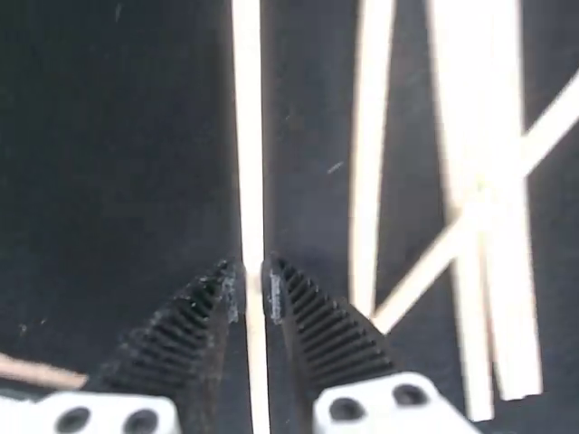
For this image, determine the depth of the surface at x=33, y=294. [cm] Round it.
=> ~14 cm
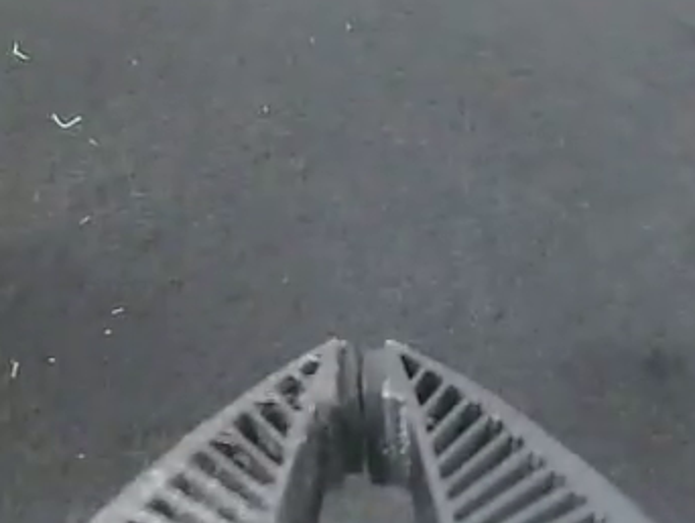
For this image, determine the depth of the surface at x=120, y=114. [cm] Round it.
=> ~27 cm
